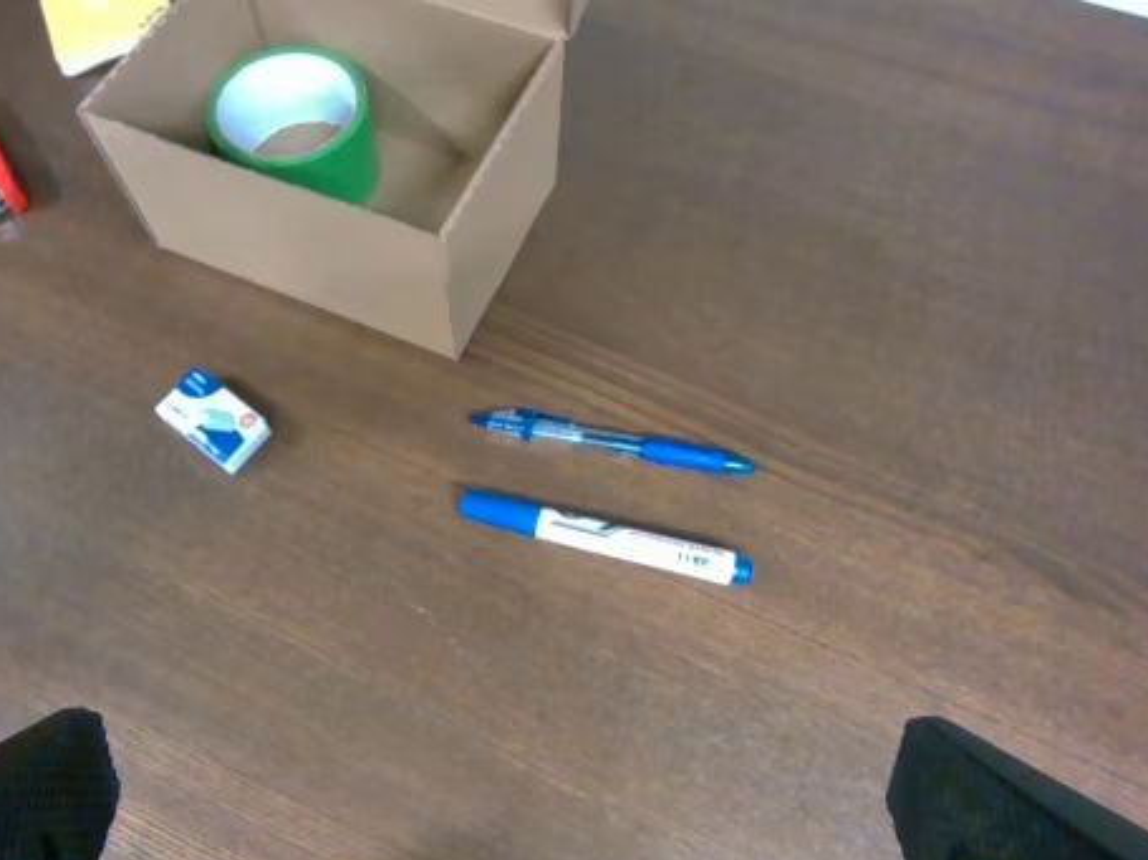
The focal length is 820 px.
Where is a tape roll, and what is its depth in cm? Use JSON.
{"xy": [296, 87], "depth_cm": 47.3}
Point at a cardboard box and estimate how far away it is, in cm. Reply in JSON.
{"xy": [397, 263], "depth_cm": 37.4}
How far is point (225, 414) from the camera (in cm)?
40.8
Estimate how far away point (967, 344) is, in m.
0.44
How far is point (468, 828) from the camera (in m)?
0.35
